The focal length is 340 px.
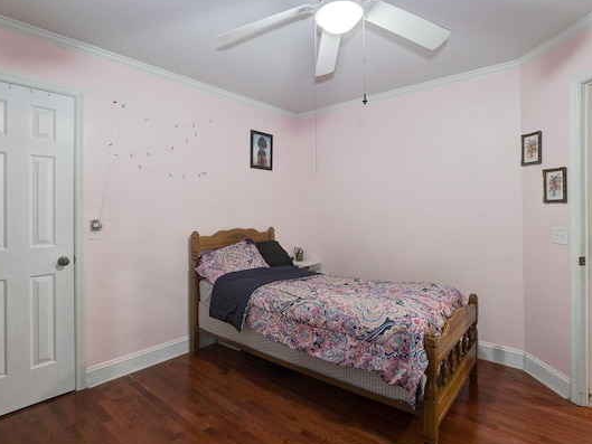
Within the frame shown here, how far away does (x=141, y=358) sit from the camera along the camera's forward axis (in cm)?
292

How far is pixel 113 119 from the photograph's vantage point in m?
2.76

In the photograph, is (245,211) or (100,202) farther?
(245,211)

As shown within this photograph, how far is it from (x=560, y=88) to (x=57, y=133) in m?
3.72

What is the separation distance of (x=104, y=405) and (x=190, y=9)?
276 centimetres

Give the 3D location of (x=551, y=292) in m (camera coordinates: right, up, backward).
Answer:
(1.97, -0.55, -2.63)

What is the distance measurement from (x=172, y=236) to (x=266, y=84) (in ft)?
5.85

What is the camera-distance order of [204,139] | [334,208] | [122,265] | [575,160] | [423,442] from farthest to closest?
[334,208] > [204,139] > [122,265] > [575,160] > [423,442]

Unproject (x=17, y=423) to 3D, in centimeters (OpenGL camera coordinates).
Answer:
(-181, -131, -214)

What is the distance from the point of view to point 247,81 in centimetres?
332

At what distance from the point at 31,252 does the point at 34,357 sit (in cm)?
75

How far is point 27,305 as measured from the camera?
2321 millimetres

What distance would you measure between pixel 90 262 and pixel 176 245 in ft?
2.48

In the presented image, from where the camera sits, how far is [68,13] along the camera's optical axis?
2.18 m

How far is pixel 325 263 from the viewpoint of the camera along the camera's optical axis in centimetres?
424

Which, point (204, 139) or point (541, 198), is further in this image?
point (204, 139)

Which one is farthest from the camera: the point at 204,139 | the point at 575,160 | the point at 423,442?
the point at 204,139

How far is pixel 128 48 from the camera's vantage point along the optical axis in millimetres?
2651

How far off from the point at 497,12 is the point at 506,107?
103 cm

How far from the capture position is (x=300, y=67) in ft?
9.86

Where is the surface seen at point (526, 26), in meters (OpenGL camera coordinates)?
(1.60, 1.36, -2.36)

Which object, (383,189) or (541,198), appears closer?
(541,198)

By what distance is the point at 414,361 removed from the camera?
5.95 ft
